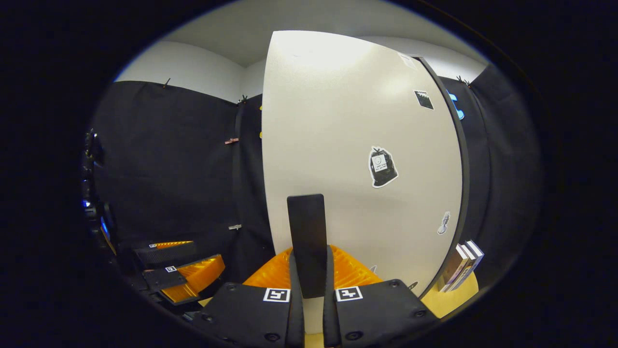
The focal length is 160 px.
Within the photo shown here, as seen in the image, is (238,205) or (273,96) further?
(238,205)

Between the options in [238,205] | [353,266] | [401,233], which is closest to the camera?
[353,266]

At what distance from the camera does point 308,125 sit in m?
0.160

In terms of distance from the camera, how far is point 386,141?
0.482 ft

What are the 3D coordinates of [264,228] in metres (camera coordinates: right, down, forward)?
(-0.278, 0.350, 0.870)

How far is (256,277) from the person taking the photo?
80mm

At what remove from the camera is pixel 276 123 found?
163 millimetres

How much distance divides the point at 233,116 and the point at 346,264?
3.676 feet

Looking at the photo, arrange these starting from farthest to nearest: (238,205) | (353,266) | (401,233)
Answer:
(238,205)
(401,233)
(353,266)

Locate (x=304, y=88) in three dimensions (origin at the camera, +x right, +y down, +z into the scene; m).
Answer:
(-0.006, -0.124, 0.161)

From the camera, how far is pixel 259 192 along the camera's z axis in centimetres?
88.1

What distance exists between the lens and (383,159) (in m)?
0.147

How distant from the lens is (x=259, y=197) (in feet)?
2.886

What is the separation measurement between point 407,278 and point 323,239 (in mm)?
151

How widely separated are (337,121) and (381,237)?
15.1 cm

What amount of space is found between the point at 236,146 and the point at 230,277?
1.130m

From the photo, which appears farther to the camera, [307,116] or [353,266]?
[307,116]

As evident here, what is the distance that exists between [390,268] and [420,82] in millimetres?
284

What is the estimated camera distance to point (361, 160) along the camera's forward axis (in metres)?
0.151

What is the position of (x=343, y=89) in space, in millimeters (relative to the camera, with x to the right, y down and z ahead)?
(39, -119, 154)

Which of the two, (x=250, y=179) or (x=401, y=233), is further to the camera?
(x=250, y=179)

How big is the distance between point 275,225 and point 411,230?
0.511ft

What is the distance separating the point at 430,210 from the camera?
0.452 ft
